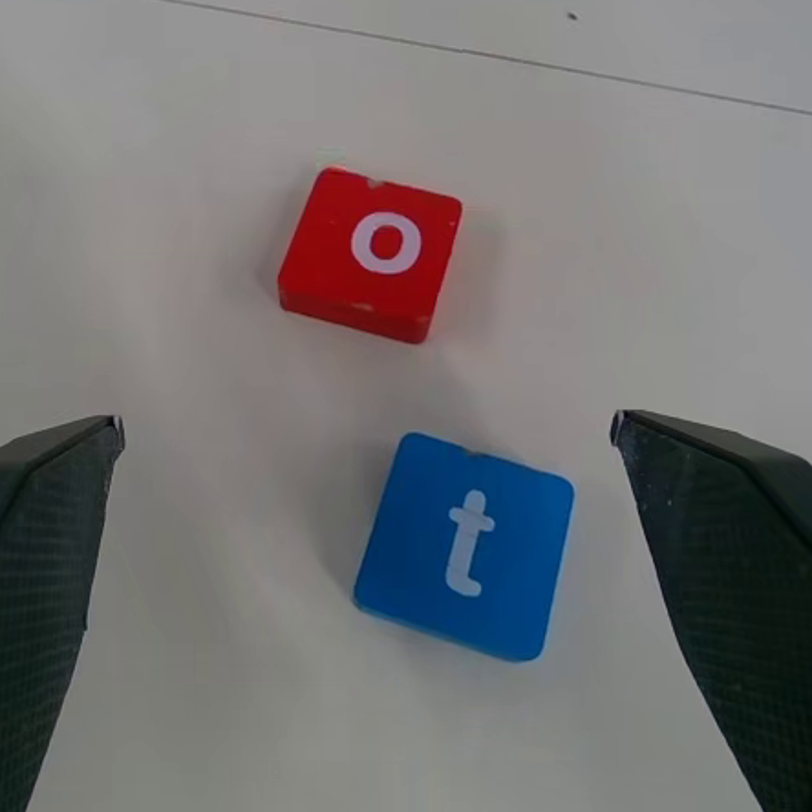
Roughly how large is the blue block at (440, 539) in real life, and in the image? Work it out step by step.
True size ≈ 3.4 cm
Edges: (375, 519), (557, 575)
Size in pixels = √((557 − 375)² + (575 − 519)²) = 190 px
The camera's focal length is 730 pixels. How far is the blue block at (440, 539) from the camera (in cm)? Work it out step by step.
Depth = focal length × true size ÷ size in pixels = 730 × 3.4 ÷ 190 = 13.1 cm
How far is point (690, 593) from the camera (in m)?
0.083
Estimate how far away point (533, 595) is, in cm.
12.8
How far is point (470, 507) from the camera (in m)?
0.136
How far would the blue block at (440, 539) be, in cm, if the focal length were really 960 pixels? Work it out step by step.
Depth = focal length × true size ÷ size in pixels = 960 × 3.4 ÷ 190 = 17.2 cm
